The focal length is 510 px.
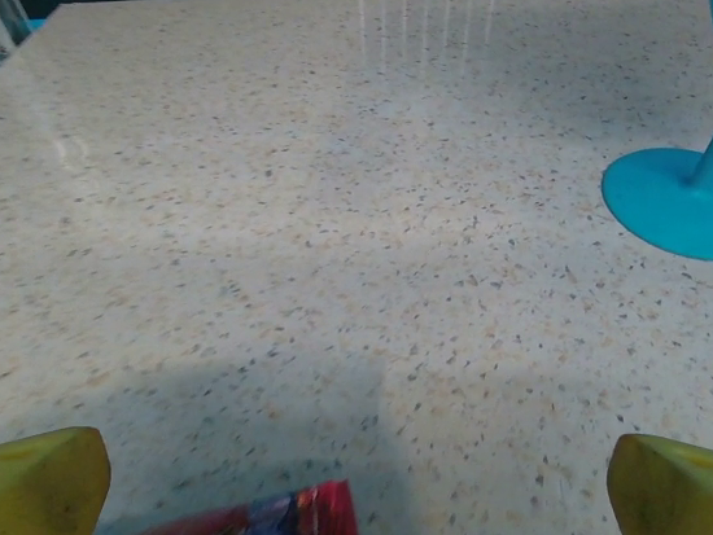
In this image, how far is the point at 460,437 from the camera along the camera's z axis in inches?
6.54

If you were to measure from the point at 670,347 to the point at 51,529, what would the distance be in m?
0.195

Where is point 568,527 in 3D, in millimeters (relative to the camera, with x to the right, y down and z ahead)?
(62, 76, 146)

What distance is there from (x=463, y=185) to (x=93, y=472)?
0.669 ft

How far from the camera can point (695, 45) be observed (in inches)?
12.96

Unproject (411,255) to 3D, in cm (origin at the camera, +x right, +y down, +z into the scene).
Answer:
(2.4, -0.5, 22.0)

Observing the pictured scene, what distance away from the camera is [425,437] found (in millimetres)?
167

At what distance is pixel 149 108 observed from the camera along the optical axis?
1.036 feet

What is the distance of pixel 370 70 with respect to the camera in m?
0.331

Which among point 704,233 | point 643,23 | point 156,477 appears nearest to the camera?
point 156,477

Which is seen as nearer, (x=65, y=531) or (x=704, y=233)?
(x=65, y=531)

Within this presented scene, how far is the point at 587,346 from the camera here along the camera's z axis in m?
0.186

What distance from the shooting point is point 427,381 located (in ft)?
0.592

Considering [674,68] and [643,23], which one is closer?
[674,68]

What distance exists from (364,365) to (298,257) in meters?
0.063

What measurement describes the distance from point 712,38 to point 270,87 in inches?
11.48

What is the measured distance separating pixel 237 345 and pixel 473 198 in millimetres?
129

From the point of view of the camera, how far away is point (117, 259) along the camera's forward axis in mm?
229

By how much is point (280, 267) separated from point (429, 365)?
7.9 centimetres

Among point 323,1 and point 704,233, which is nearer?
point 704,233

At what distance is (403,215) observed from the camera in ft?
0.779

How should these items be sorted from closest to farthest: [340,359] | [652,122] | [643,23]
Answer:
[340,359] → [652,122] → [643,23]

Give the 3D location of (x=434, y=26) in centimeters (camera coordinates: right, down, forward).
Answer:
(5.7, -17.5, 36.8)
